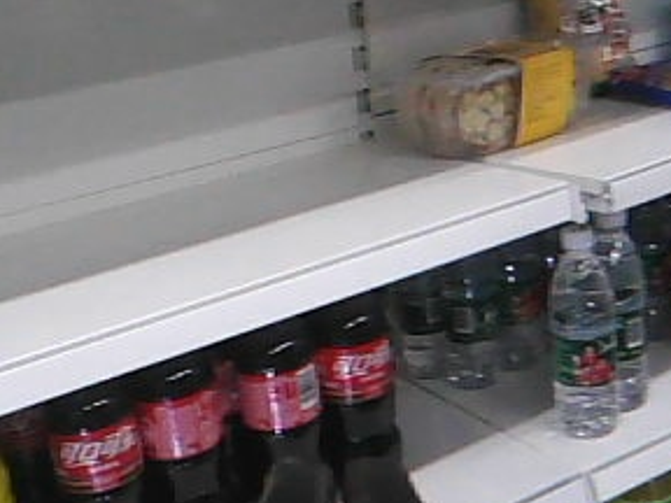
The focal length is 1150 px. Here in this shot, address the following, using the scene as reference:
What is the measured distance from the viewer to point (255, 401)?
41.38 inches

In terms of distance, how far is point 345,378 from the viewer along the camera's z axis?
1.082 metres

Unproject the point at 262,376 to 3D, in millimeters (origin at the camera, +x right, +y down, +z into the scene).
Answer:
(-68, 114, 1046)

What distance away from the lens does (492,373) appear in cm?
134.8

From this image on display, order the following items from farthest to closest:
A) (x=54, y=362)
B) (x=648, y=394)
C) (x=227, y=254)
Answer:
1. (x=648, y=394)
2. (x=227, y=254)
3. (x=54, y=362)

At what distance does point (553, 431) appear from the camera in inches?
47.74

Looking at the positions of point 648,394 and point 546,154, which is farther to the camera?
point 648,394

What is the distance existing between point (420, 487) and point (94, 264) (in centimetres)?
39.8

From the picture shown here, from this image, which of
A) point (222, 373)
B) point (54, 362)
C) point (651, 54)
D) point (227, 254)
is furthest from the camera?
point (651, 54)

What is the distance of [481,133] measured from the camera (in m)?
1.144

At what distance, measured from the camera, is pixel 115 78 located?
1137 mm

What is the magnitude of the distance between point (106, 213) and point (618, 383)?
0.547 metres

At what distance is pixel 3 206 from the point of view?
1102mm

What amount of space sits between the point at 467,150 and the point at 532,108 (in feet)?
0.257

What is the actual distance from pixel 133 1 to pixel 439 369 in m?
0.550

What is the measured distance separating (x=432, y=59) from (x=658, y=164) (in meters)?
0.275

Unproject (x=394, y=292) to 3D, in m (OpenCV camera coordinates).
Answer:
(0.069, 0.049, 1.362)

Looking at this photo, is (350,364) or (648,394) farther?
(648,394)

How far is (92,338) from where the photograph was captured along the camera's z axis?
32.28 inches

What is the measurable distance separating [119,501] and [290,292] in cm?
26.3

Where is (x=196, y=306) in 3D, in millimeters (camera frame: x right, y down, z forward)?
(-104, 41, 857)

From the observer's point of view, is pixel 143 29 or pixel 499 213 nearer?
pixel 499 213

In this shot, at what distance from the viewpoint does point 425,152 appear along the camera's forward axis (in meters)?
1.199
